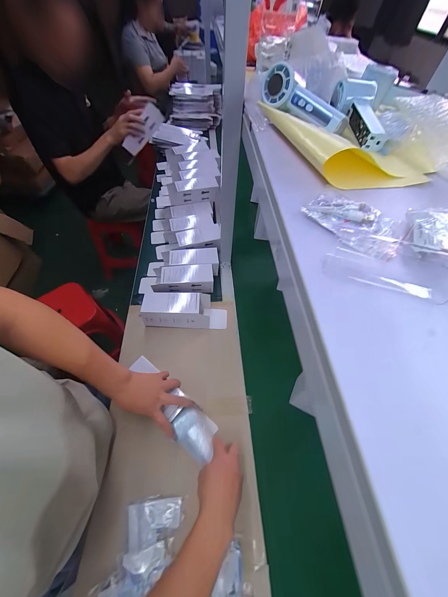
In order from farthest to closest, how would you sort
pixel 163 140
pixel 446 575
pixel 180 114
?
pixel 180 114 → pixel 163 140 → pixel 446 575

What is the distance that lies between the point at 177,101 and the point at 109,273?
1344 millimetres

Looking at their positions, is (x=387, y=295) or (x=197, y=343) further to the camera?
(x=197, y=343)

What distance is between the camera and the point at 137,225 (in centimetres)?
168.5

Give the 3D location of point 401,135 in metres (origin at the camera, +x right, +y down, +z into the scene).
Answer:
(0.268, -0.247, 0.344)

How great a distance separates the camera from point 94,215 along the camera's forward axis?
141.5 cm

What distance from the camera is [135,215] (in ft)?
4.375

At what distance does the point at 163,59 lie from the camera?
5.895 ft

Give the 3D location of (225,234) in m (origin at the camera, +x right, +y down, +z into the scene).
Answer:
(0.004, -0.283, 1.012)

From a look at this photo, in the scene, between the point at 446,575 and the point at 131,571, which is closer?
the point at 446,575

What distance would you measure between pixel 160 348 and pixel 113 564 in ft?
1.573

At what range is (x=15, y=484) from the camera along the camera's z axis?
0.232 m

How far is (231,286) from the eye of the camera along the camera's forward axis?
0.880m

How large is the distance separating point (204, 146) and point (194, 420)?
1.172m

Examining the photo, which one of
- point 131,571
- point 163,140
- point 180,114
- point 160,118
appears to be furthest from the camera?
point 180,114

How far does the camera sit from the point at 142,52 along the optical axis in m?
1.619

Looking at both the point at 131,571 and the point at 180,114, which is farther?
the point at 180,114

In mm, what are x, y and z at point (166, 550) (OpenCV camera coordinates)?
(-107, 468, 423)

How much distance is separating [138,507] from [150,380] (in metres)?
0.244

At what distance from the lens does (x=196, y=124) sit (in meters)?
1.624

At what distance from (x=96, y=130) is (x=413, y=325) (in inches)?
62.55

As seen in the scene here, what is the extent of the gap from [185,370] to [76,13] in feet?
4.589

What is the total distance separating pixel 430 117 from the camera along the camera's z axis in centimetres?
33.2
